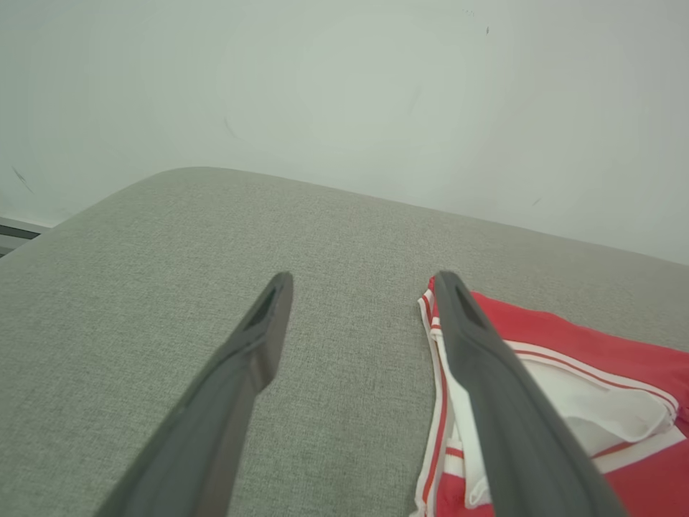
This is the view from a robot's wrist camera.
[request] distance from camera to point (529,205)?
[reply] 636 mm
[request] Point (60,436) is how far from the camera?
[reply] 175 mm
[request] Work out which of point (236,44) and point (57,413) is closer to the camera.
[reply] point (57,413)
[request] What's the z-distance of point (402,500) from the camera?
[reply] 171 mm
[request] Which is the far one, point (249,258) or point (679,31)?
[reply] point (679,31)
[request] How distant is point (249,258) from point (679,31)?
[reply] 700 mm
